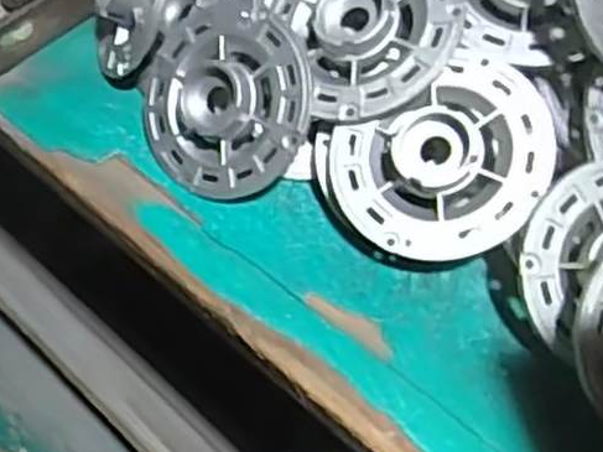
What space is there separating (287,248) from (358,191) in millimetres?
53

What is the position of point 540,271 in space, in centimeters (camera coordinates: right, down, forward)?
(11.6, 2.3, 44.6)

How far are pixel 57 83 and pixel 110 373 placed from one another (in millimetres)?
547

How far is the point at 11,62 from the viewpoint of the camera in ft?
1.845

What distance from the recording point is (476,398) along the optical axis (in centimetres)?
45.1

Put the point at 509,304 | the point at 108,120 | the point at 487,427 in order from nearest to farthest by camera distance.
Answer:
the point at 487,427 → the point at 509,304 → the point at 108,120

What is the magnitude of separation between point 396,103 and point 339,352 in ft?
0.447

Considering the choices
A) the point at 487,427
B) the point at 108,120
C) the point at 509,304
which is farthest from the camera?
the point at 108,120

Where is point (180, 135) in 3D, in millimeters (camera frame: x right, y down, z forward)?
(-73, -55, 514)

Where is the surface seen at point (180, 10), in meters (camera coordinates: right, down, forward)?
(-0.078, -0.137, 0.546)

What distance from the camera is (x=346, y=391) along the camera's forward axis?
450 mm

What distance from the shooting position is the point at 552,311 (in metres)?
0.449

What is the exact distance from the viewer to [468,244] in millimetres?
462

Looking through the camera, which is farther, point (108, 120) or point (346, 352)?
point (108, 120)

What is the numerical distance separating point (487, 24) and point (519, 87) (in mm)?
41

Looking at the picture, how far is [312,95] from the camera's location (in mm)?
484

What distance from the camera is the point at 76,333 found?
1.024 m

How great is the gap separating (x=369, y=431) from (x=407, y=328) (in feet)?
0.206

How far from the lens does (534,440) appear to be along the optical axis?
0.443 m

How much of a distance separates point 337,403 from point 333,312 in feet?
0.168

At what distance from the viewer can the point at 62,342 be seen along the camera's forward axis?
3.383ft

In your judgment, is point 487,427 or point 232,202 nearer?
point 487,427

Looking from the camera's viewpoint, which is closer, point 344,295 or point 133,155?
point 344,295
